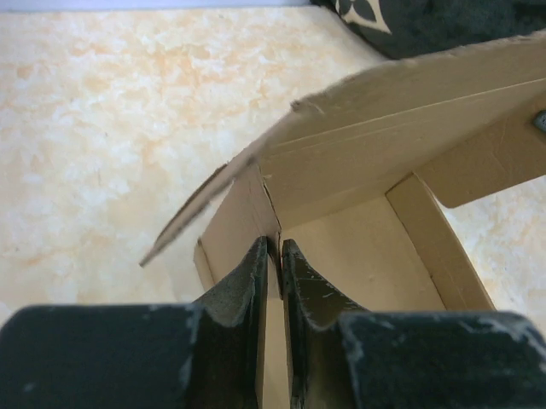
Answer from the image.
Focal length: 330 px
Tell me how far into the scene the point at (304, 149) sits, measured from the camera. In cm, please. 16.6 cm
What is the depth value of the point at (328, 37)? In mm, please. 524 mm
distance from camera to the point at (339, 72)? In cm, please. 49.9 cm
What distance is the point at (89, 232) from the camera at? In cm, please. 32.4 cm
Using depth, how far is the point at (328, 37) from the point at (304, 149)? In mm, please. 435 mm
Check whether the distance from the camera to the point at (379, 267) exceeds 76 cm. no
